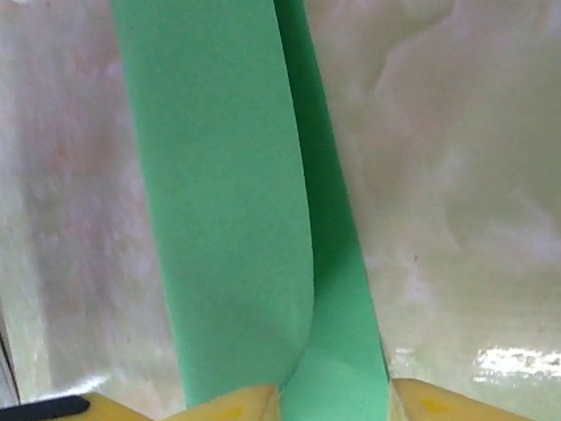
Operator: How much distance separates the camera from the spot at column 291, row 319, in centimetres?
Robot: The depth of the spot at column 291, row 319 is 16.8 cm.
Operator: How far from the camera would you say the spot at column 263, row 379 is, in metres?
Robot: Relative to the camera, the spot at column 263, row 379 sits at a depth of 0.188 m.
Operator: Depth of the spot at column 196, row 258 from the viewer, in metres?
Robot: The estimated depth of the spot at column 196, row 258 from the camera is 0.205 m.
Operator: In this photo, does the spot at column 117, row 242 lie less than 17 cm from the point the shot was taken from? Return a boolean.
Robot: false
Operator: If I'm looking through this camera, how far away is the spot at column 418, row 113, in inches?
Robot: Looking through the camera, the spot at column 418, row 113 is about 4.7 in away.
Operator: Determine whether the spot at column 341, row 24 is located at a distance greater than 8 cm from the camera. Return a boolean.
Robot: true
